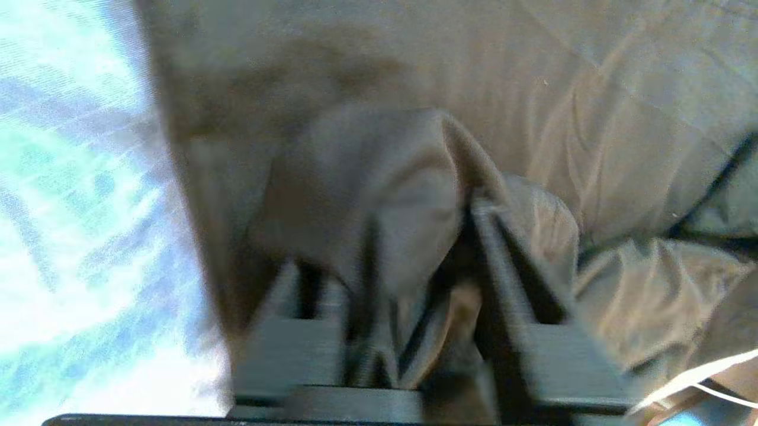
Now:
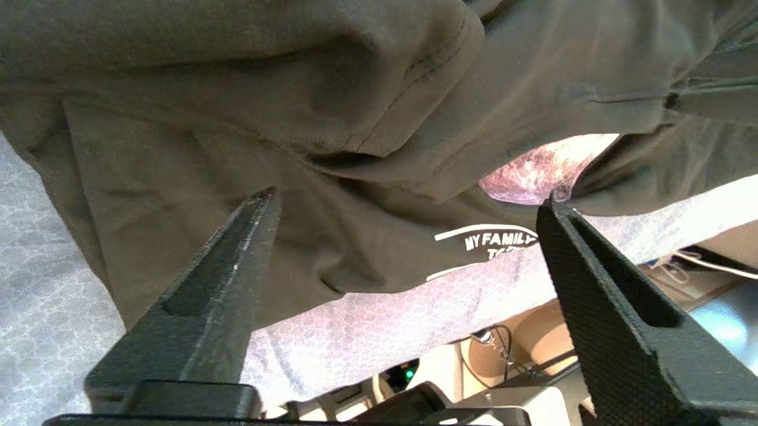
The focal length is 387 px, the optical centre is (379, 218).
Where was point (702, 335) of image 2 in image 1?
on the gripper
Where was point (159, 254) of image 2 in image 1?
out of view
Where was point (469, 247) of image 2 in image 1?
out of view
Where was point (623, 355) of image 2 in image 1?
on the gripper
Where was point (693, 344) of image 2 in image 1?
on the gripper
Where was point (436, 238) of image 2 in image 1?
out of view
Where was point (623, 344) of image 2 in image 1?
on the gripper
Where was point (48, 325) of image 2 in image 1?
out of view
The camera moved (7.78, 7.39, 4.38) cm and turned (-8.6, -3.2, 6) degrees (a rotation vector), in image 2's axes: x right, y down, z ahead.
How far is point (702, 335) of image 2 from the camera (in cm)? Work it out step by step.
Same point in image 1: it moves with the camera, so can't triangulate
Estimated depth ≈ 7.6 cm
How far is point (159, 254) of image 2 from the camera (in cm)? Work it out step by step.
Same point in image 1: out of view, so can't triangulate
Estimated depth ≈ 14.4 cm
